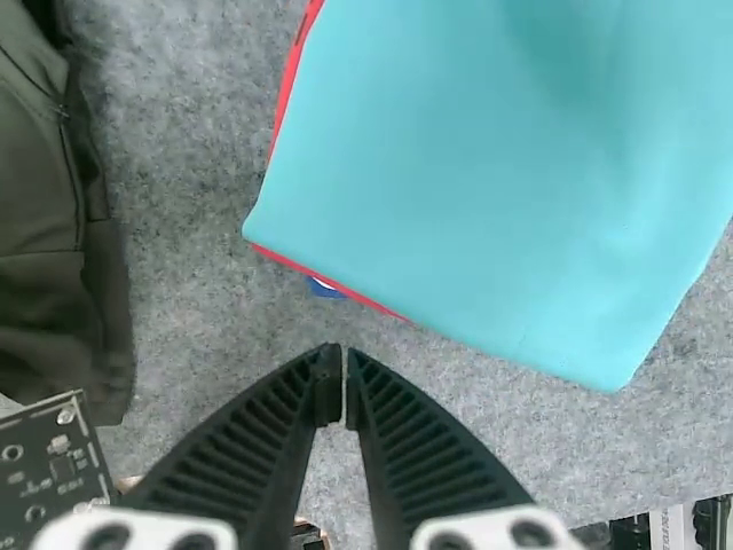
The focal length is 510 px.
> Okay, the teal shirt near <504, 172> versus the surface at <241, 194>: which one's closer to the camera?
Of the teal shirt near <504, 172> and the surface at <241, 194>, the shallower in depth is the teal shirt near <504, 172>.
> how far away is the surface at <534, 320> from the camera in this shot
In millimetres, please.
The range from the camera to the surface at <534, 320> is 173 millimetres.
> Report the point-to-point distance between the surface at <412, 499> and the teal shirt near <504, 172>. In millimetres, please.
Straight-line distance, the surface at <412, 499> to the teal shirt near <504, 172>: 110 millimetres.
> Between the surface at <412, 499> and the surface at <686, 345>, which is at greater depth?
Between the surface at <412, 499> and the surface at <686, 345>, the greater distance from the camera belongs to the surface at <686, 345>.
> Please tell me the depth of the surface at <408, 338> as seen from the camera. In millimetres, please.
The depth at the surface at <408, 338> is 260 millimetres.
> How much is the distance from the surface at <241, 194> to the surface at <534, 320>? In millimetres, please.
The direct distance between the surface at <241, 194> and the surface at <534, 320> works out to 140 millimetres.
